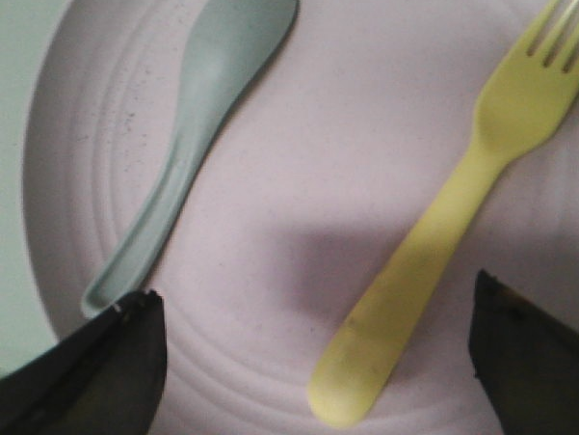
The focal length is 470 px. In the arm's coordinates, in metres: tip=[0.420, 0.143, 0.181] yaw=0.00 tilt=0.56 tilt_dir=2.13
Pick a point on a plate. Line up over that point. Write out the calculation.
Plate: at (343, 143)
Spot straight below the gripper: (361, 300)
Gap right in the picture: about -0.006 m
Gap up in the picture: about 0.056 m
Picture right, in the arm's axes = (cos(yaw), sin(yaw)) = (cos(0.00), sin(0.00)) = (1.000, 0.000)
Picture up, in the arm's axes = (-sin(yaw), cos(yaw)) = (0.000, 1.000)
Move = gap right * picture right + gap up * picture up = -0.006 * (1.000, 0.000) + 0.056 * (0.000, 1.000) = (-0.006, 0.056) m
New position = tip + move = (0.420, 0.143) + (-0.006, 0.056) = (0.414, 0.199) m
Length of the move = sqrt((-0.006)^2 + 0.056^2) = 0.056 m
Already lined up (within 0.02 m)? 0.056 >= 0.02, so no
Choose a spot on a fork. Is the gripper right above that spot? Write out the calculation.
Fork: at (527, 95)
Spot straight below the gripper: (361, 300)
Gap right in the picture: about 0.055 m
Gap up in the picture: about 0.064 m
Picture right, in the arm's axes = (cos(yaw), sin(yaw)) = (cos(0.00), sin(0.00)) = (1.000, 0.000)
Picture up, in the arm's axes = (-sin(yaw), cos(yaw)) = (0.000, 1.000)
Move = gap right * picture right + gap up * picture up = 0.055 * (1.000, 0.000) + 0.064 * (0.000, 1.000) = (0.055, 0.064) m
New position = tip + move = (0.420, 0.143) + (0.055, 0.064) = (0.475, 0.207) m
Length of the move = sqrt(0.055^2 + 0.064^2) = 0.084 m
Lined up (within 0.02 m)? 0.084 >= 0.02, so no
